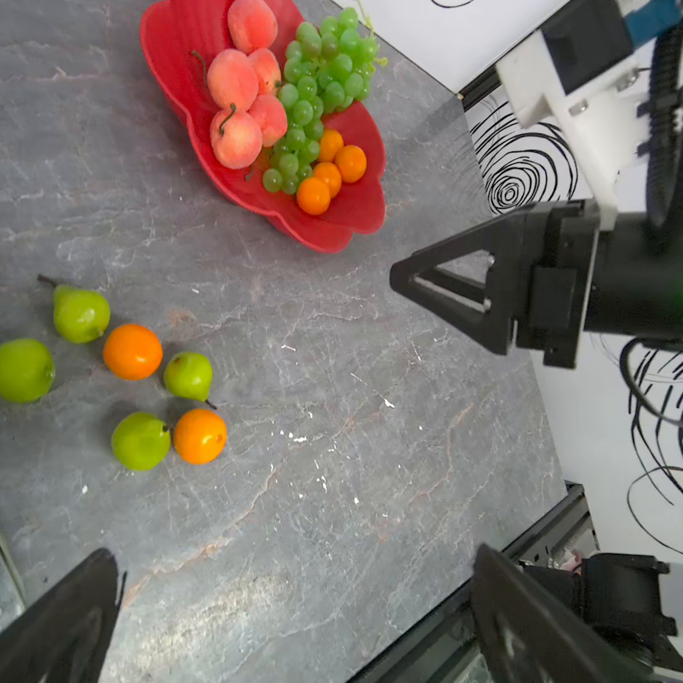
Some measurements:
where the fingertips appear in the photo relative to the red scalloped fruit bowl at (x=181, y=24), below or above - below
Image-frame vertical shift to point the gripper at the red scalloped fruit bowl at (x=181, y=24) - up
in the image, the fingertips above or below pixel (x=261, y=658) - above
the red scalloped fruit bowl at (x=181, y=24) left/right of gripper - left
